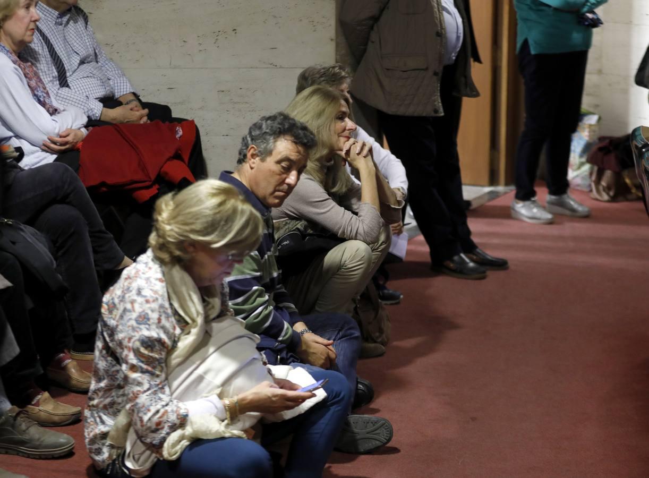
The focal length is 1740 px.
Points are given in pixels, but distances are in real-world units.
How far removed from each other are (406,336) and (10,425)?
2.39 meters

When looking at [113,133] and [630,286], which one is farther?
[630,286]

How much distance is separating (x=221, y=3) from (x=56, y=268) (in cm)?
224

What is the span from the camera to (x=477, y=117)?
11562 millimetres

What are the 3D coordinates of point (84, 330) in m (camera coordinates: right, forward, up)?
(-0.80, 5.78, -0.30)

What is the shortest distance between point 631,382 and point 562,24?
11.3ft

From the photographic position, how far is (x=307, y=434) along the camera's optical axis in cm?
396

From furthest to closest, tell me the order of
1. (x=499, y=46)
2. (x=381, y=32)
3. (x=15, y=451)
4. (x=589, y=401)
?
1. (x=499, y=46)
2. (x=381, y=32)
3. (x=589, y=401)
4. (x=15, y=451)

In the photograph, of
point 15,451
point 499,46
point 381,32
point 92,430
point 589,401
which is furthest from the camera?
point 499,46

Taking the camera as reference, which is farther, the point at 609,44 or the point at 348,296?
the point at 609,44

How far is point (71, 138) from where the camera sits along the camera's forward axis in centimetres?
639

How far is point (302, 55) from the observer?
296 inches

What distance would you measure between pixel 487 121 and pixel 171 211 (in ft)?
26.7

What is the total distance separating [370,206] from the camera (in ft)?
19.0

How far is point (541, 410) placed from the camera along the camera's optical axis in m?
5.54

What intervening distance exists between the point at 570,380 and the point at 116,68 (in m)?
2.72

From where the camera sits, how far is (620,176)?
10.9 meters

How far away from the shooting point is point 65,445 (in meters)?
4.71

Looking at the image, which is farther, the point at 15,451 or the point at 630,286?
the point at 630,286

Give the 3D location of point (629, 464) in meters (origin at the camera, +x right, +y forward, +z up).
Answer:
(0.85, 4.85, -0.63)

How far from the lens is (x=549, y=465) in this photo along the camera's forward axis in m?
4.84

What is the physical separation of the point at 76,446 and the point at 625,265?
14.0 feet

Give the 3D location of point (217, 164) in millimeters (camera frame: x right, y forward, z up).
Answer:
(-490, 7973, 339)
